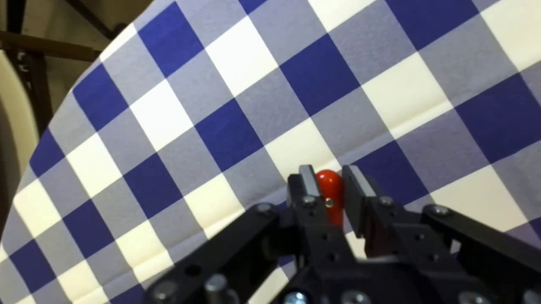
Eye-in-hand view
Looking through the camera, pixel (191,39) is about twenty-three centimetres away.
Between pixel (338,249) and pixel (137,255), the one lying at greater depth is pixel (137,255).
Between pixel (292,215) and pixel (338,249), the distance is four centimetres.
The z-distance from the camera to pixel (137,207) is twenty-seven centimetres.
The estimated depth of pixel (292,215) from the camera is twelve centimetres.
Along the camera's viewing axis, pixel (88,134) is twenty-seven centimetres out.
